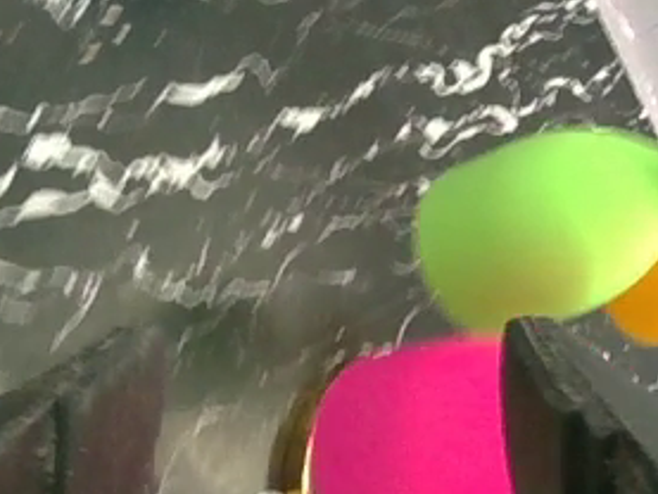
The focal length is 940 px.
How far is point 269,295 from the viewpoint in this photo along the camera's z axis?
1.733ft

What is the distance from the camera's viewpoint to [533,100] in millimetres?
712

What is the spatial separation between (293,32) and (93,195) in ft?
0.593

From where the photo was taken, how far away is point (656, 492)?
0.245 ft

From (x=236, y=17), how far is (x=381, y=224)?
0.508 feet

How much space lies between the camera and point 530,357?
0.119m

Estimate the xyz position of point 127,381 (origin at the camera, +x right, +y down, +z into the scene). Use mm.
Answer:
(-26, 18, 125)

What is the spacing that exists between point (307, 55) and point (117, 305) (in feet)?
0.696

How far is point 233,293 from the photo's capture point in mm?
516

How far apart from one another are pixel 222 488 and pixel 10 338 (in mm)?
129

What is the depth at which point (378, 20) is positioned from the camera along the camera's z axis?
639mm

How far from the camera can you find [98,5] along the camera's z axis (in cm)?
51.5

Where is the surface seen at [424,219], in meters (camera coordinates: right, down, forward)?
(0.042, -0.012, 0.406)

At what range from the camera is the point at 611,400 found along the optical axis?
10.1cm

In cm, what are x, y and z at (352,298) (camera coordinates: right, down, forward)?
(1.5, 3.0, 56.1)

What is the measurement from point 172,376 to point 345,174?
17.6 centimetres

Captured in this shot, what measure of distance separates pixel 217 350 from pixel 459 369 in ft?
0.693

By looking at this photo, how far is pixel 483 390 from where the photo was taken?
12.01 inches
